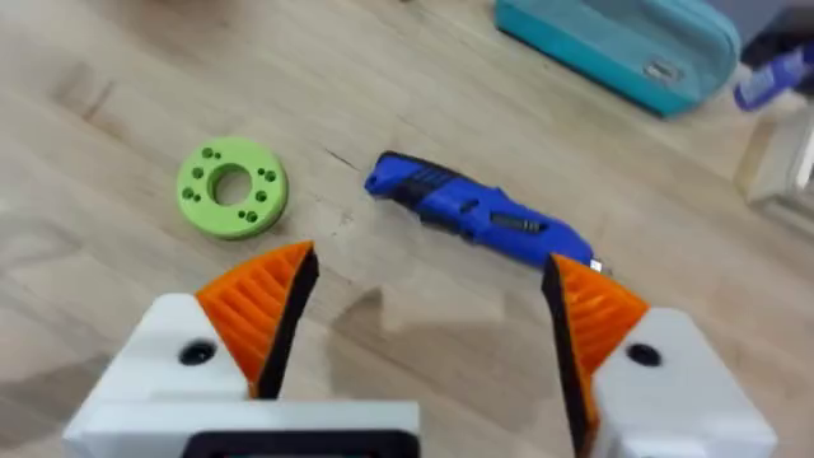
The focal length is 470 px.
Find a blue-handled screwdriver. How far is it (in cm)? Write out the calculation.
Pixel: (477, 213)
Endpoints: (373, 169), (596, 261)
Size in the image = √((596 - 373)² + (261 - 169)²) = 241 px
Actual size ≈ 20.6 cm
Depth = focal length × actual size / size in the image = 470 × 20.6 / 241 = 40.2 cm
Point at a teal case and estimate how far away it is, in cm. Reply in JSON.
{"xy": [625, 46], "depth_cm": 43.7}
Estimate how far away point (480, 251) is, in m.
0.423
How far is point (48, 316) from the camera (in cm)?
38.2
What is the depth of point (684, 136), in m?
0.468
